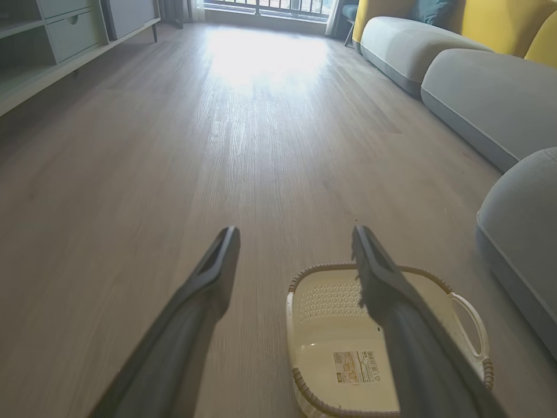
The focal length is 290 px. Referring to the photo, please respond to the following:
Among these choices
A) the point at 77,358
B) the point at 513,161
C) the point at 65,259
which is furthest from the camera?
the point at 513,161

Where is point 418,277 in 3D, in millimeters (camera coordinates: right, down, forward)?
(261, 129, 513)

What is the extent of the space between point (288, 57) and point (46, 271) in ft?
7.12

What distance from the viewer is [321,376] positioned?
504mm

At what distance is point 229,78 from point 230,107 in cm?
45.3

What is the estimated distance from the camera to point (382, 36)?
2.05 m

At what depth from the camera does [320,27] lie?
10.348ft

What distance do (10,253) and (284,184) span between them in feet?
2.36

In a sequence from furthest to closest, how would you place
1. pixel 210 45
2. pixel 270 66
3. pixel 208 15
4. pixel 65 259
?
pixel 208 15
pixel 210 45
pixel 270 66
pixel 65 259

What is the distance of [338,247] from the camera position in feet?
2.48

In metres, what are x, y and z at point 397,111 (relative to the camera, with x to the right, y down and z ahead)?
(0.679, -0.557, 1.551)

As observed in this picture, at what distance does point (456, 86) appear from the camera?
4.229 feet

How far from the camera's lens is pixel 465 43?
5.000ft

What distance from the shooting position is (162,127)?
1200 mm

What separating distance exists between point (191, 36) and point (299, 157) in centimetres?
211.3

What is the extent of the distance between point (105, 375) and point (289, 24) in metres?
3.55

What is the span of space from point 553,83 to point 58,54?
6.290ft

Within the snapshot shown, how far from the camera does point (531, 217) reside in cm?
53.2

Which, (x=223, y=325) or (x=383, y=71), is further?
(x=383, y=71)

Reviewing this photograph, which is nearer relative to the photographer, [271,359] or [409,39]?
[271,359]

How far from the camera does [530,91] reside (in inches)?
36.95

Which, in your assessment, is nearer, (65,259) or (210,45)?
(65,259)

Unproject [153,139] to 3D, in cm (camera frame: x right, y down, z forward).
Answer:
(-47.7, -26.6, 111.5)
